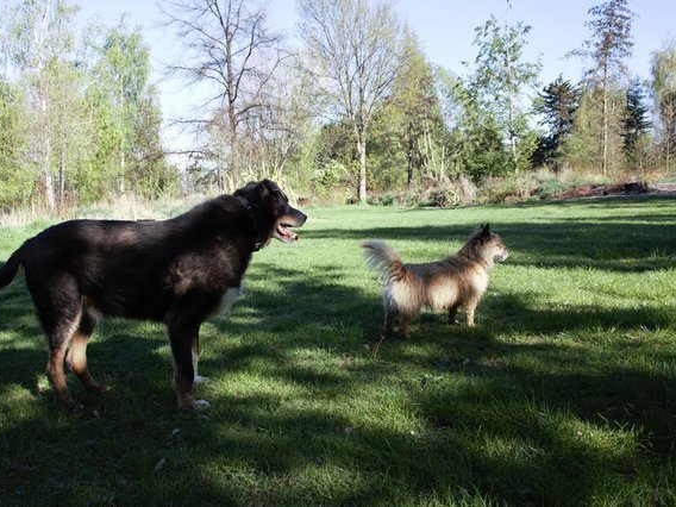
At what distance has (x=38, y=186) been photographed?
31.3 m

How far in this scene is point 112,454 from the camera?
10.2 ft

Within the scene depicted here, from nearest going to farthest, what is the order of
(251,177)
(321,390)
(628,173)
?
1. (321,390)
2. (251,177)
3. (628,173)

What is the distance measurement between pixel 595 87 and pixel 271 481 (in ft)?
168

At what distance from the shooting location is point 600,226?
40.3 feet

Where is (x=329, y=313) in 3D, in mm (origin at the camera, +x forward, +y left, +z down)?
(6109, 114, 764)

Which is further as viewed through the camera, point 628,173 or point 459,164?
point 459,164

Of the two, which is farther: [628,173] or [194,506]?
[628,173]

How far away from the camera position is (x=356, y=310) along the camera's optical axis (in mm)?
6170

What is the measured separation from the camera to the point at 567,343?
437 cm

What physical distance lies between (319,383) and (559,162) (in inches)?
1666

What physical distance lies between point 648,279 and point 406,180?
171 ft

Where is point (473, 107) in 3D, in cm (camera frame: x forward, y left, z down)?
(3099, -870, -939)

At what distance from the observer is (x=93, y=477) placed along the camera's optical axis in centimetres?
283

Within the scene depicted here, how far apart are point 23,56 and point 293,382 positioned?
40840mm

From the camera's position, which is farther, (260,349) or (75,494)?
(260,349)

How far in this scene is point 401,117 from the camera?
45.9 meters

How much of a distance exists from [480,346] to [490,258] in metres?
1.51

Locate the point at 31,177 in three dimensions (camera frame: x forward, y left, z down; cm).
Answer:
(3073, 1970, -486)

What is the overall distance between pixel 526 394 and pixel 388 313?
1.87 meters

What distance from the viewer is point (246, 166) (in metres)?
24.2

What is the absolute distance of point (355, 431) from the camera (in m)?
3.11

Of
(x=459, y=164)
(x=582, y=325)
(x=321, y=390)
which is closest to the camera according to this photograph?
(x=321, y=390)
